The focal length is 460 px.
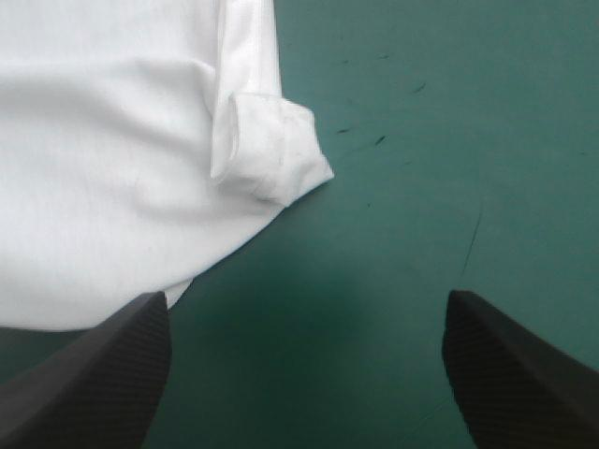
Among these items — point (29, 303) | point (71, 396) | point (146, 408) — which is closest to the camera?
point (71, 396)

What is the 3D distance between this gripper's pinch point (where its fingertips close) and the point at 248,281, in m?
0.103

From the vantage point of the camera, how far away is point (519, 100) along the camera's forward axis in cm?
24.0

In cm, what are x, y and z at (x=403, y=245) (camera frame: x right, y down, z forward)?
(5.2, 2.1, 22.8)

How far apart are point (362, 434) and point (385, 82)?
171 millimetres

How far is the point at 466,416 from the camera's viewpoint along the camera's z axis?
109mm

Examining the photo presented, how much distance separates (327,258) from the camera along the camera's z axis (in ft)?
0.739

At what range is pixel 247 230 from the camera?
0.740 feet

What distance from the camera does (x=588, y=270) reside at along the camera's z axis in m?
0.232

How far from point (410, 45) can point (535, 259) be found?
0.125m

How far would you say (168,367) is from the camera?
12.2 centimetres

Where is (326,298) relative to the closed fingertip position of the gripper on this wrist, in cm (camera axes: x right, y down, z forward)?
(1.2, 1.4, 10.1)

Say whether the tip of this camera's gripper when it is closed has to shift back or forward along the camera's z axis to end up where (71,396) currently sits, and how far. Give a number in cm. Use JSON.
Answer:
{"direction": "back", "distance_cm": 4.7}

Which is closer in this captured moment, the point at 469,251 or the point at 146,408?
the point at 146,408

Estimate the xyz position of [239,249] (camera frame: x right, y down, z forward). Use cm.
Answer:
(-2.9, 2.3, 22.4)

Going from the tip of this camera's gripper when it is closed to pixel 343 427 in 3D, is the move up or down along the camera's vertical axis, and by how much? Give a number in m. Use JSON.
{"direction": "down", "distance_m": 0.073}

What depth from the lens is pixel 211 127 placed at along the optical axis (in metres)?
0.227

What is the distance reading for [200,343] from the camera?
0.217 metres

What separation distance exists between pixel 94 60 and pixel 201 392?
166 millimetres

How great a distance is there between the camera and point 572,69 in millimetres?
242

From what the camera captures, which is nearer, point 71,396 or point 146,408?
point 71,396

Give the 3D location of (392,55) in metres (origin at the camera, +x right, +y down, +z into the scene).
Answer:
(0.048, -0.076, 0.238)

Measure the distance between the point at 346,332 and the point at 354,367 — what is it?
0.016 metres

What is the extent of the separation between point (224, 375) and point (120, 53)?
0.162 meters

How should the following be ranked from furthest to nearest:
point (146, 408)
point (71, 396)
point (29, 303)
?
point (29, 303) → point (146, 408) → point (71, 396)

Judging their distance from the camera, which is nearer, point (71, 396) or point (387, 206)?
point (71, 396)

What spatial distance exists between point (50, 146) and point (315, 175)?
0.416 feet
